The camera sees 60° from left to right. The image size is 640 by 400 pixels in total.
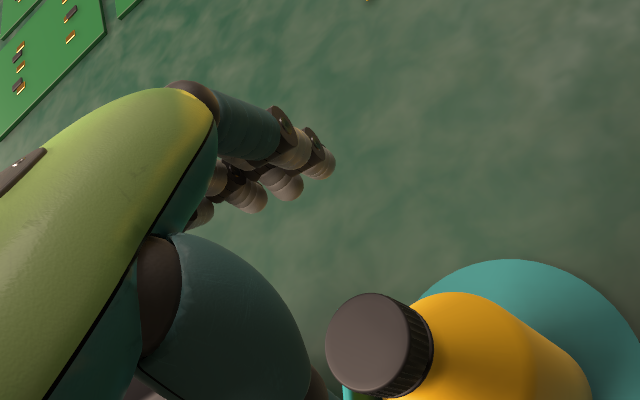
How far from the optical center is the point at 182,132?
0.119 m

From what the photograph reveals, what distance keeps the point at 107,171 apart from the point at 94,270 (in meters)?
0.022

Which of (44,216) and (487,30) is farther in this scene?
(487,30)

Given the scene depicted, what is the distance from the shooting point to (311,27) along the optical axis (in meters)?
0.567

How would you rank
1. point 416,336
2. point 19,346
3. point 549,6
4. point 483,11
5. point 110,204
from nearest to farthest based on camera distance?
point 19,346 < point 110,204 < point 416,336 < point 549,6 < point 483,11

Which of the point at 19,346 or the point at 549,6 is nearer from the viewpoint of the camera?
the point at 19,346

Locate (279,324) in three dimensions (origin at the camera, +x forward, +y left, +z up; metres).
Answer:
(0.109, 0.008, -0.025)

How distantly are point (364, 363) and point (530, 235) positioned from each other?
8.96 inches

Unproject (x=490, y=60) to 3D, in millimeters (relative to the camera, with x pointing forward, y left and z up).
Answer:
(430, -133, 109)

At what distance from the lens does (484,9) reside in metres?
0.451

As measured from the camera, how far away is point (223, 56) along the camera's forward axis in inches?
25.10

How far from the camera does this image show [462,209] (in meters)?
0.397

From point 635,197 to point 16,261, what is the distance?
0.348 m

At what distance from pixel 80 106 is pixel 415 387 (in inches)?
29.40

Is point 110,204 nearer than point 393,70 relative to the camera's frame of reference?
Yes

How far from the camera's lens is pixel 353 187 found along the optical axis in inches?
18.12

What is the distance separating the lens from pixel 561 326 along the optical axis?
0.330 m

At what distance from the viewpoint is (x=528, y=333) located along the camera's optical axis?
0.758 ft

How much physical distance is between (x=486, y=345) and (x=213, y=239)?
36.7 cm

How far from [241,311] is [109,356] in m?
0.026

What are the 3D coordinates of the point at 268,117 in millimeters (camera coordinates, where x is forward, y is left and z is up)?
(172, 16, 26)

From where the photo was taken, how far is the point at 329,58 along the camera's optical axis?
1.755ft

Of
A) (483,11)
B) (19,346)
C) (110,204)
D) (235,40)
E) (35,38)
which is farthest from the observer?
(35,38)
